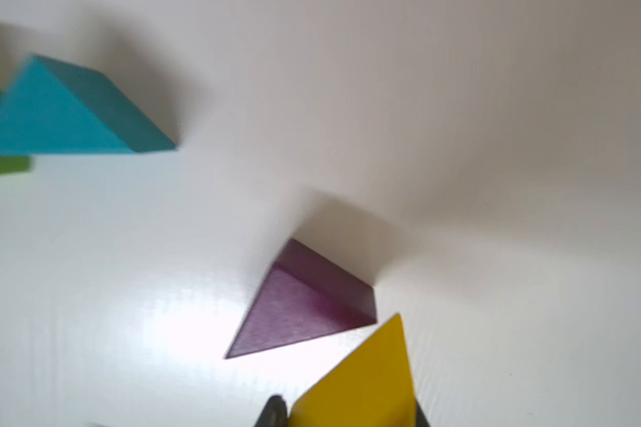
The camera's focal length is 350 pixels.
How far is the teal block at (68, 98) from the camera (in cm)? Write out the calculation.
True size ≈ 2.8 cm
Edges: (68, 63), (70, 153)
Size in pixels = √((70 − 68)² + (153 − 63)²) = 90 px
Distance from the camera = focal length × true size / size in pixels = 350 × 2.8 / 90 = 10.9 cm
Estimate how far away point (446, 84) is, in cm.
12.9
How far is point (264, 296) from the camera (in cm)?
11.7
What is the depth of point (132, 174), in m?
0.137
